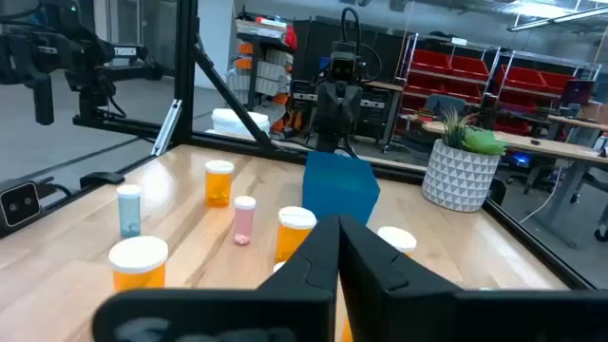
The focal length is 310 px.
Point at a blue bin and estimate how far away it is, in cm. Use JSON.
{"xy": [340, 191], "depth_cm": 47.8}
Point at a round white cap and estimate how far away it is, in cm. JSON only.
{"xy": [402, 240], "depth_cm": 34.8}
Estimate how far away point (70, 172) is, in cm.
234.0
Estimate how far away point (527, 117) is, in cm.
348.8
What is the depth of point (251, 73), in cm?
273.6
